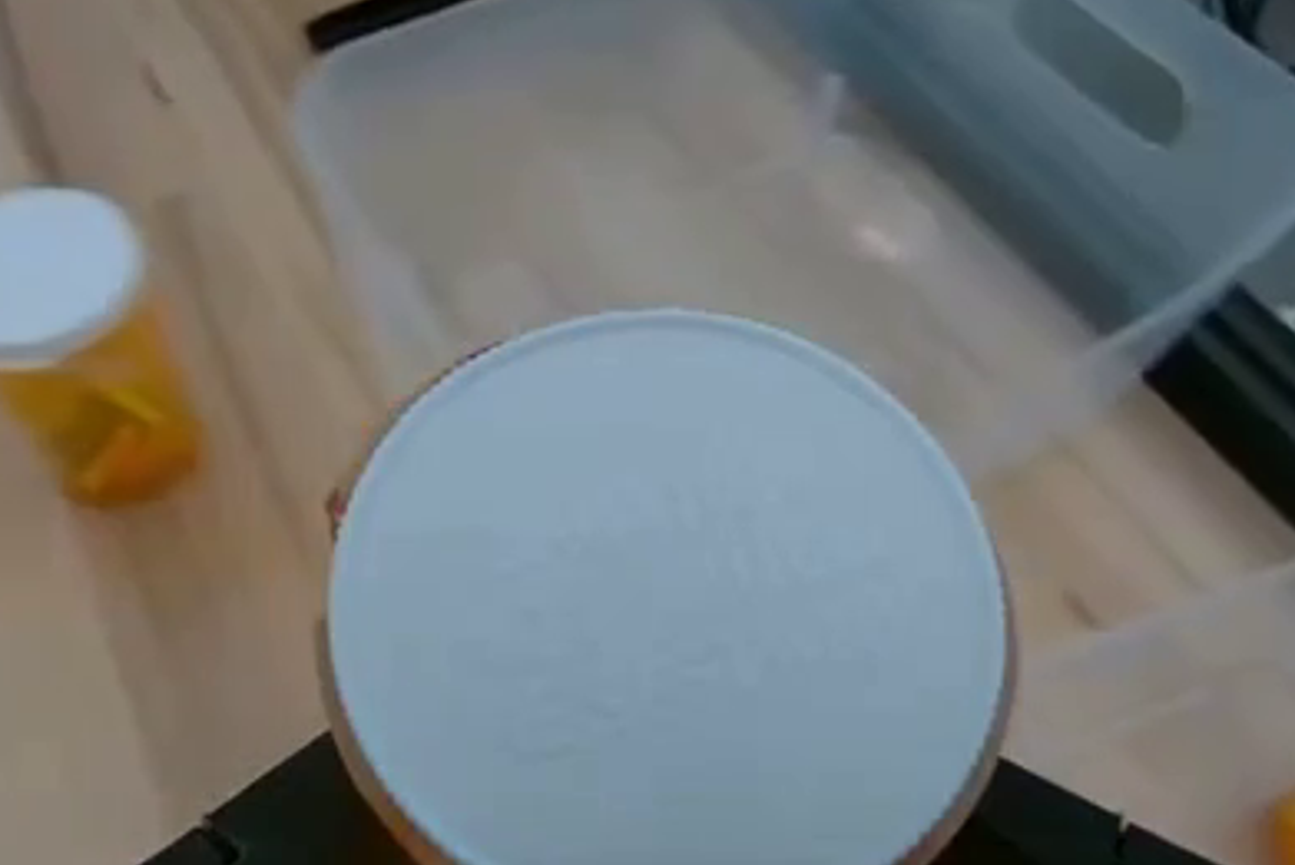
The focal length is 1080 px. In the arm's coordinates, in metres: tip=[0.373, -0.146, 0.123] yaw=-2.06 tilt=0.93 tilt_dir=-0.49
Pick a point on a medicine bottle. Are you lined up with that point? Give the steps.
Medicine bottle: pixel (667, 621)
Going straight down, the gripper lands at: (643, 730)
Gap right in the picture ≈ -0.002 m
Gap up in the picture ≈ -0.010 m, ignoring height (the point only appears above the landing spot because of the viewpoint)
Picture right, in the arm's axes = (cos(yaw), sin(yaw)) = (cos(-2.06), sin(-2.06)) = (-0.470, -0.883)
Picture up, in the arm's axes = (-sin(yaw), cos(yaw)) = (0.883, -0.470)
Move = gap right × picture right + gap up × picture up = -0.002 × (-0.470, -0.883) + (-0.010) × (0.883, -0.470) = (-0.008, 0.006) m
Goal = tip + move = (0.373, -0.146) + (-0.008, 0.006) = (0.365, -0.140) m
Distance to move = √((-0.008)² + 0.006²) = 0.010 m
Lined up (within 0.02 m)? 0.010 < 0.02, so yes
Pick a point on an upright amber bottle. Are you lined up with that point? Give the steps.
Upright amber bottle: pixel (57, 339)
Going straight down, the gripper lands at: (643, 730)
Gap right in the picture ≈ -0.107 m
Gap up in the picture ≈ 0.108 m
Picture right, in the arm's axes = (cos(yaw), sin(yaw)) = (cos(-2.06), sin(-2.06)) = (-0.470, -0.883)
Picture up, in the arm's axes = (-sin(yaw), cos(yaw)) = (0.883, -0.470)
Move = gap right × picture right + gap up × picture up = -0.107 × (-0.470, -0.883) + 0.108 × (0.883, -0.470) = (0.146, 0.044) m
Goal = tip + move = (0.373, -0.146) + (0.146, 0.044) = (0.519, -0.102) m
Distance to move = √(0.146² + 0.044²) = 0.152 m
Lined up (within 0.02 m)? 0.152 ≥ 0.02, so no
